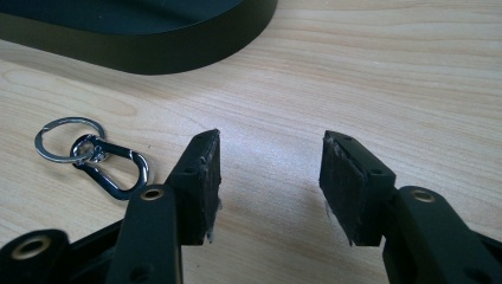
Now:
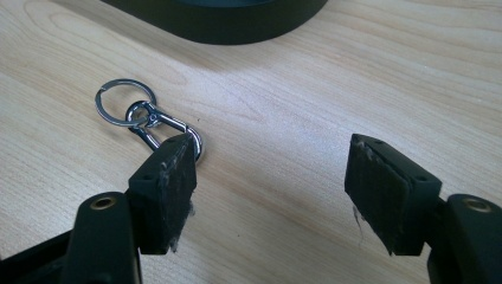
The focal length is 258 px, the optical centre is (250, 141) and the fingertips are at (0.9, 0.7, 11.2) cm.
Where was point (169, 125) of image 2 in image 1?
[119, 155]
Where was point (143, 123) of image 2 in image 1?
[89, 157]
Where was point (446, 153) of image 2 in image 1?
[415, 138]
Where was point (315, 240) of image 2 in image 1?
[288, 258]
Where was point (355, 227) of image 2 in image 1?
[331, 235]
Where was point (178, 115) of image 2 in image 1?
[127, 145]
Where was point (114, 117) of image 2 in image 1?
[56, 155]
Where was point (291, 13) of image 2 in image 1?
[235, 34]
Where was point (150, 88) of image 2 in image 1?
[99, 123]
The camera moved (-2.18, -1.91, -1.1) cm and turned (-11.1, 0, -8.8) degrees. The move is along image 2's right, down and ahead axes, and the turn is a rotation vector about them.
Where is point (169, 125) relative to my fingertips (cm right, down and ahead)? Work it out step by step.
In image 1: (119, 155)
Lens distortion: small
Without the rotation = (119, 155) rotated by (11.1, 0, 8.8) degrees = (120, 84)
Disparity in x = 120 - 169 = -49 px
Pixels from centre = 120 - 250 = -130 px
Depth = (focal length × move right - pixels from centre × move ahead) / disparity = (258 × (-2.18) - (-130) × (-1.1)) / (-49) = (-562.44 - 143) / (-49) = -705.44 / (-49) = 14.4 cm
Right of the camera = (x - centre x) × depth / focal length = (169 - 250) × 14.4 / 258 = -4.5 cm
Down from the camera = (y - centre y) × depth / focal length = (125 - 141) × 14.4 / 258 = -0.9 cm
Offset = (right, down, depth) - fingertips = (-4.5, -0.9, 14.4) - (0.9, 0.7, 11.2) = (-5.4, -1.6, 3.2) cm
Between the fingers? no
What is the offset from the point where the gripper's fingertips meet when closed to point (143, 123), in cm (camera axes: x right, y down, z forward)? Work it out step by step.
In image 1: (89, 157)
Lens distortion: small
Without the rotation = (89, 157) rotated by (11.1, 0, 8.8) degrees = (90, 82)
Disparity in x = 90 - 143 = -53 px
Pixels from centre = 90 - 250 = -160 px
Depth = (focal length × move right - pixels from centre × move ahead) / disparity = (258 × (-2.18) - (-160) × (-1.1)) / (-53) = (-562.44 - 176) / (-53) = -738.44 / (-53) = 13.9 cm
Right of the camera = (x - centre x) × depth / focal length = (143 - 250) × 13.9 / 258 = -5.8 cm
Down from the camera = (y - centre y) × depth / focal length = (123 - 141) × 13.9 / 258 = -1.0 cm
Offset = (right, down, depth) - fingertips = (-5.8, -1.0, 13.9) - (0.9, 0.7, 11.2) = (-6.7, -1.7, 2.7) cm
Between the fingers? no
